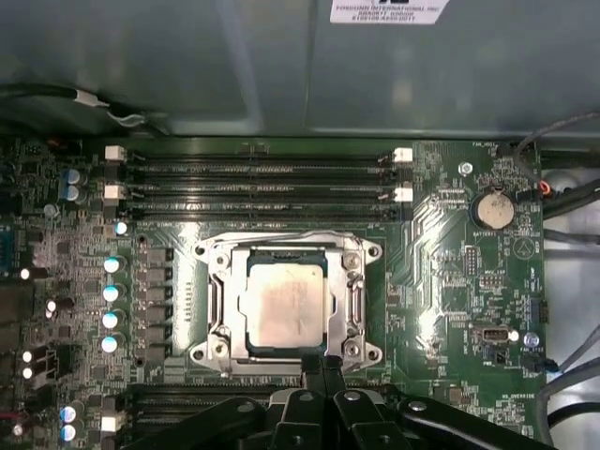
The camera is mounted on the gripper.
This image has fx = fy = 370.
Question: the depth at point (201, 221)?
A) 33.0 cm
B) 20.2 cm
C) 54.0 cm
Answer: B)

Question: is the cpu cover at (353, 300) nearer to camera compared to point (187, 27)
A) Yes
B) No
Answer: B)

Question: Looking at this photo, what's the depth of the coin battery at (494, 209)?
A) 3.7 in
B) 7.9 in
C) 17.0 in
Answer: B)

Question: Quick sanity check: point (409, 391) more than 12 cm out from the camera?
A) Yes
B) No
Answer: A)

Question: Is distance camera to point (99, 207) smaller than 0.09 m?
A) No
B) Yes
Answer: A)

